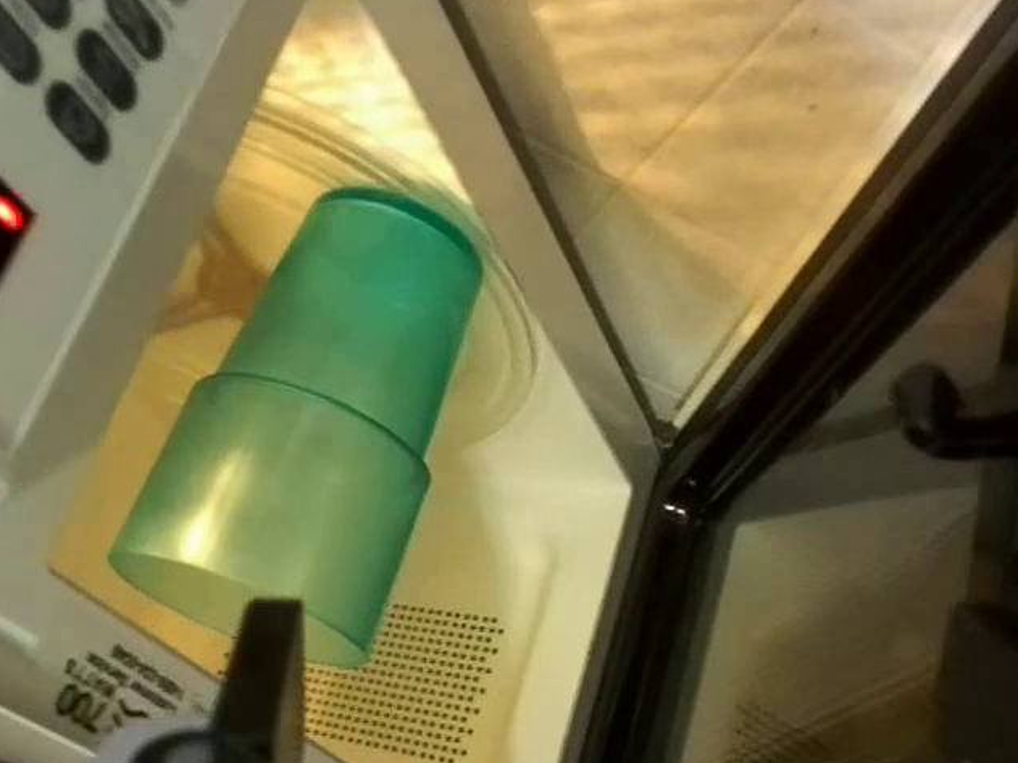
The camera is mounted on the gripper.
If the screen darkens row by row starting at the top, which of the keypad or the green cup goes dark first?
the keypad
After a 90-degree counterclockwise rotation of the image, is the green cup positioned above or below the keypad?
above
For a person standing opposite the camera and facing it, which side of the keypad is the green cup on from their point of view, left or right?
left
If this photo were flipped upside down, would the keypad appear above the green cup?
no
Suppose a leash fixed at the camera lets a toy go as far as the green cup at most. Could the toy get to the keypad?
yes
In a re-render with exponential distance fog, which would show weaker contrast, the keypad or the green cup?
the green cup
